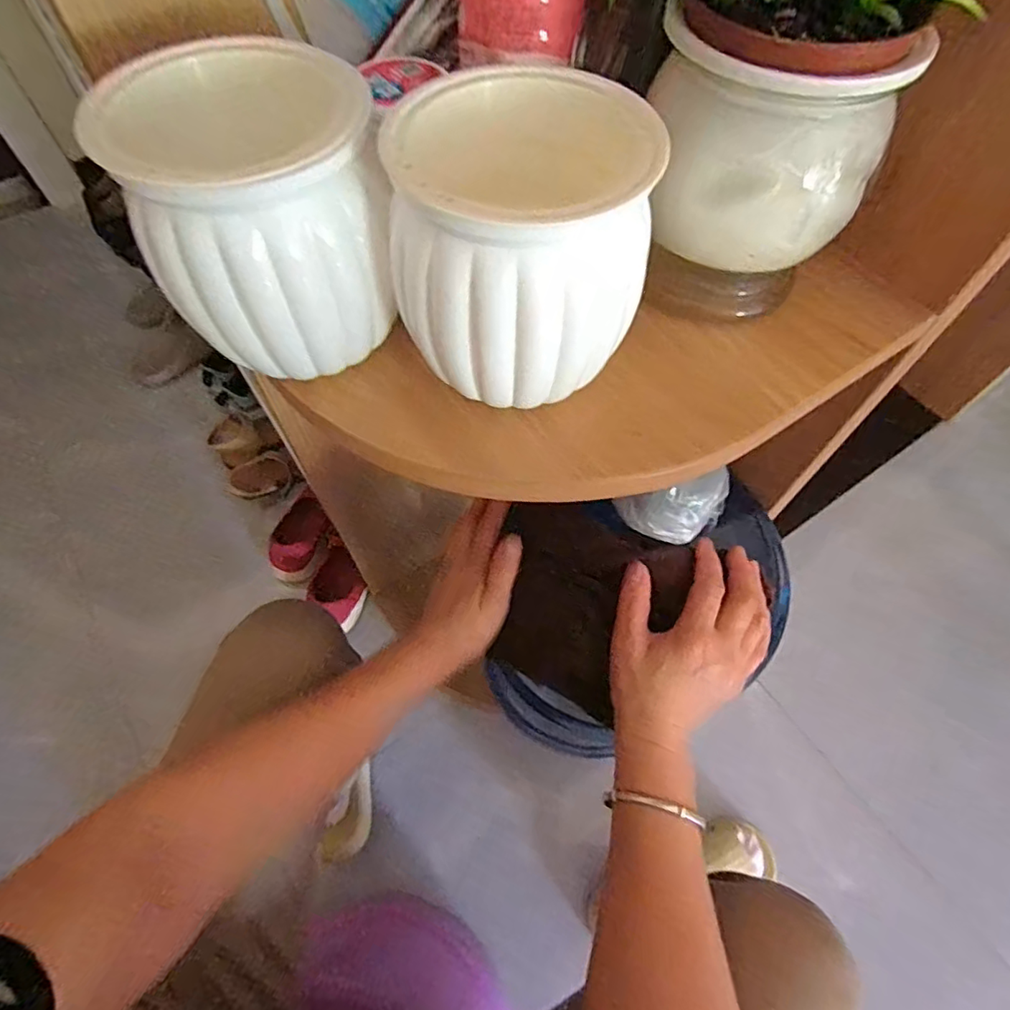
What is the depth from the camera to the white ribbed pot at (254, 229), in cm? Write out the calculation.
Edges: (267, 36), (267, 376)
True size across the line of sight: about 14.9 cm
Size in the image = 376 - 36 = 340 px
Focal length: about 560 px
Distance from the camera = focal length * true size / size in the image = 560 * 14.9 / 340 = 24.5 cm
